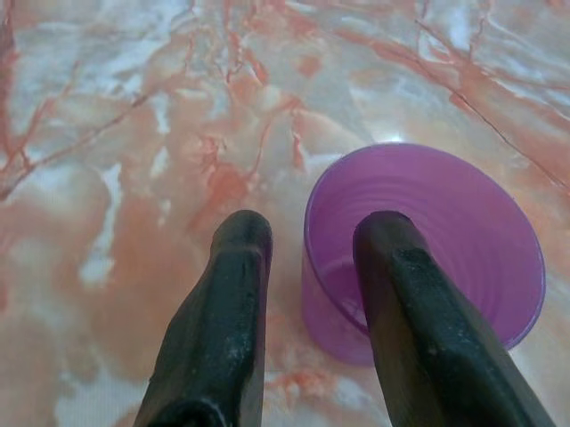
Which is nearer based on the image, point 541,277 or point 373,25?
point 541,277

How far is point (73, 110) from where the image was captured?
228mm

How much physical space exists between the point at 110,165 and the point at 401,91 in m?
0.205

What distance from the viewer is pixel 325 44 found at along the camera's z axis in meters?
0.289

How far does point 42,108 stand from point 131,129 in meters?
0.060

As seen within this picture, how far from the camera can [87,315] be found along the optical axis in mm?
162

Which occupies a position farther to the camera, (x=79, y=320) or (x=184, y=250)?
(x=184, y=250)

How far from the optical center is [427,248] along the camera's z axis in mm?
81

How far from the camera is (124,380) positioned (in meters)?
0.149

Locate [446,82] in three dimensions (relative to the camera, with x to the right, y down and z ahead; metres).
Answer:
(0.122, -0.102, 0.279)

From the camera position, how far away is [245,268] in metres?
0.074

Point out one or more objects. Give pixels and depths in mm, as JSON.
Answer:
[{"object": "purple cup", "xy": [472, 240], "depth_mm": 130}]

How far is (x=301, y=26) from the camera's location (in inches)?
11.77

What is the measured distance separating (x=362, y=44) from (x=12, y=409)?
12.30 inches

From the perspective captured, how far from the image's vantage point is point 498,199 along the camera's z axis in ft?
0.403

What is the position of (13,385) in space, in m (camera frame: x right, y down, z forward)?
(-0.111, 0.069, 0.145)

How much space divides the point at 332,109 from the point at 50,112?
182 millimetres

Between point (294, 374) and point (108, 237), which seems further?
point (108, 237)
